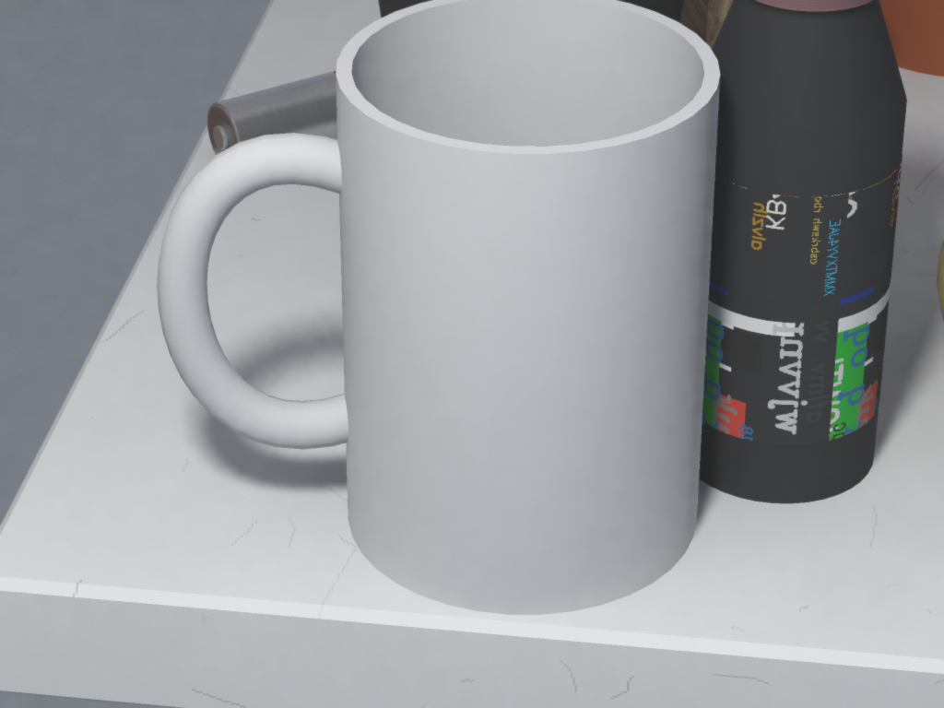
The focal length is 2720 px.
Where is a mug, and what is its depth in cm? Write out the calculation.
Location: (496, 296)
Edges: (156, 286), (707, 315)
Size in pixels = √((707 - 156)² + (315 - 286)²) = 552 px
Actual size ≈ 10.9 cm
Distance from the camera = focal length · actual size / size in pixels = 2720 · 10.9 / 552 = 53.7 cm
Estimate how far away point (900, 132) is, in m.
0.55
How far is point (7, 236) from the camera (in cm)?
241.2
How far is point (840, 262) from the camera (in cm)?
54.9
